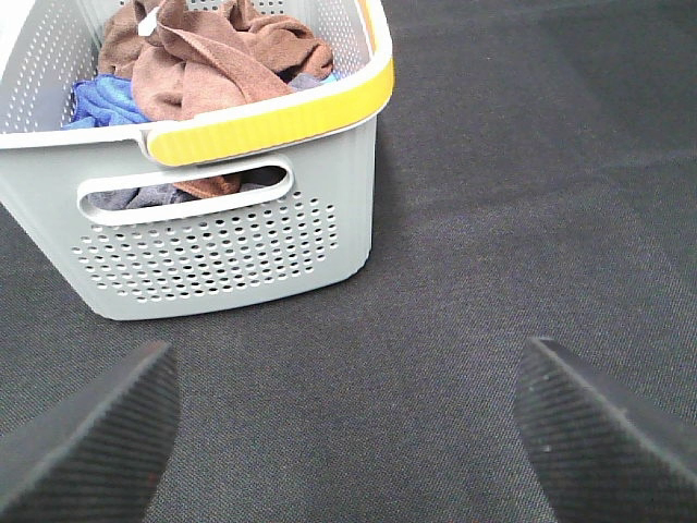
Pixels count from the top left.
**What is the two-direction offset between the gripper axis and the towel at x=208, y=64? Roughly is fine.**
10 centimetres to the left, then 5 centimetres up.

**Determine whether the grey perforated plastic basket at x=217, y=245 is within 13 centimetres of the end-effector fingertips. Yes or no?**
No.

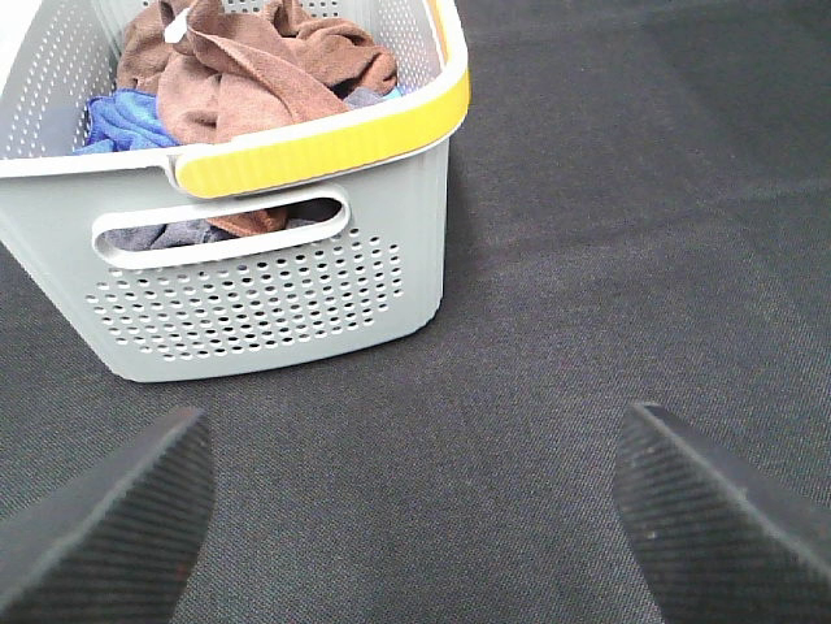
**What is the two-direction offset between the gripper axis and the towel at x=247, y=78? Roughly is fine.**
10 centimetres to the left, then 5 centimetres up.

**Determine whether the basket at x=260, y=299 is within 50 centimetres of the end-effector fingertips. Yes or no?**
Yes.

